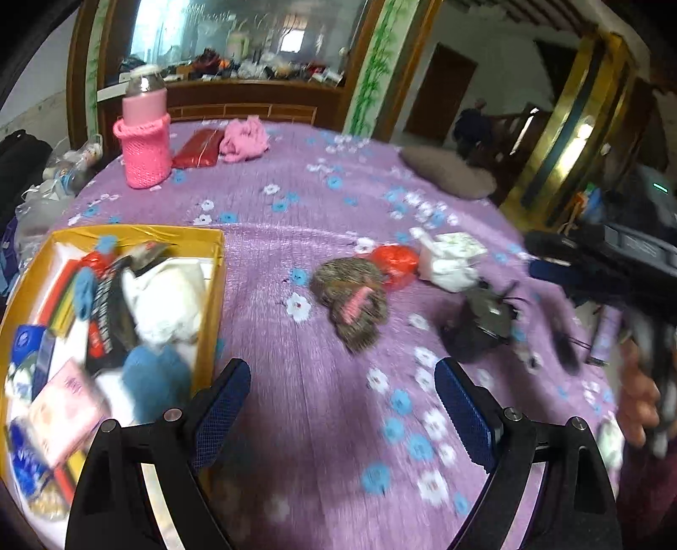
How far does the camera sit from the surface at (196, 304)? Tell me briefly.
It's 16.1 centimetres away.

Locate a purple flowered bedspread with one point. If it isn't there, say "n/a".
(321, 220)

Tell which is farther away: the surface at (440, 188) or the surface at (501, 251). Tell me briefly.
The surface at (440, 188) sits farther back.

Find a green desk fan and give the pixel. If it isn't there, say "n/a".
n/a

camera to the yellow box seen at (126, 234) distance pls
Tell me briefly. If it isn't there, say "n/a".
The camera is 18.5 centimetres from the yellow box seen at (126, 234).

